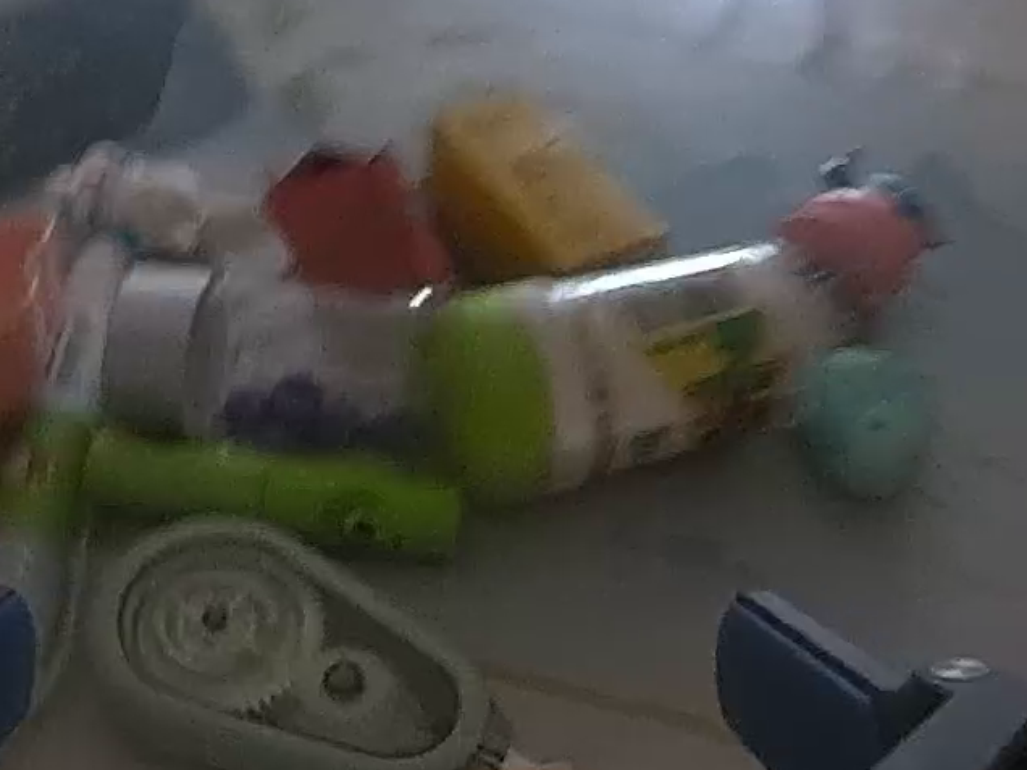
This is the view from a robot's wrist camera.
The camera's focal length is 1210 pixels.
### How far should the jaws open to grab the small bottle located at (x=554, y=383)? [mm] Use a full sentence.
Edge to edge, the small bottle located at (x=554, y=383) spans 40 millimeters.

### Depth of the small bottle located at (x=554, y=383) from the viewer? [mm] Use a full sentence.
The camera depth at the small bottle located at (x=554, y=383) is 235 millimeters.

